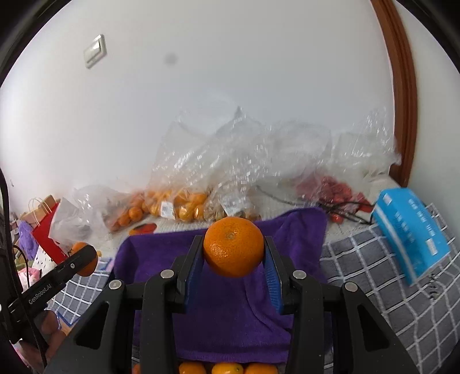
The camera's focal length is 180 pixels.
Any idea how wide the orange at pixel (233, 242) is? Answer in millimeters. It's about 37 millimeters across.
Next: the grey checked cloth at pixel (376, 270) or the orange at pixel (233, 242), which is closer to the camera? The closer one is the orange.
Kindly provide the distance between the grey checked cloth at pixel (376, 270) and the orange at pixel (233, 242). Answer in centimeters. Somewhere around 23.0 centimeters.
